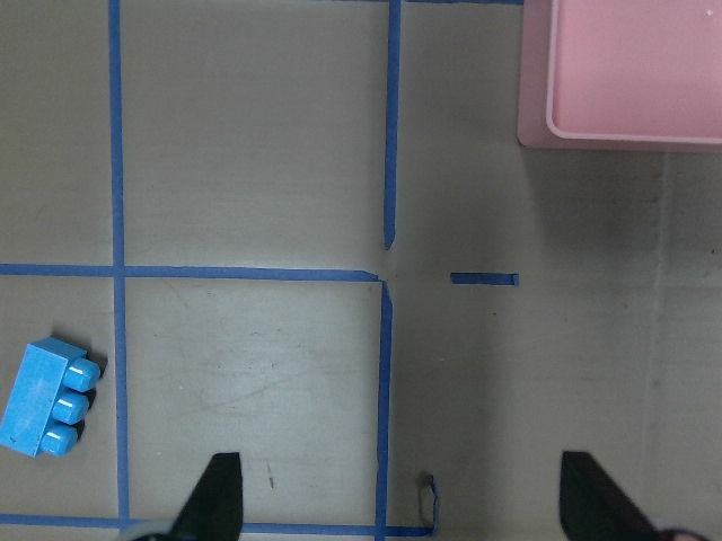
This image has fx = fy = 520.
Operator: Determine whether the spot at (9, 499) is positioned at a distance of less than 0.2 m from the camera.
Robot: No.
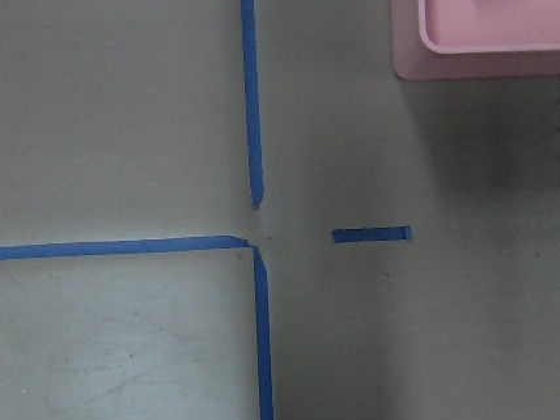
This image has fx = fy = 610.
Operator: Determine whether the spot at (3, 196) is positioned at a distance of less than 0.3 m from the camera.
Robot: No.
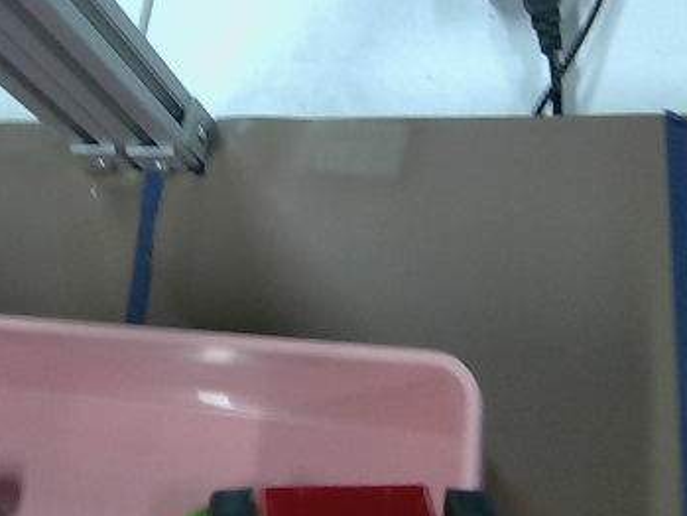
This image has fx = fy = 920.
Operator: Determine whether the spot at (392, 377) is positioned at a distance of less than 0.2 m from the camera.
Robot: No.
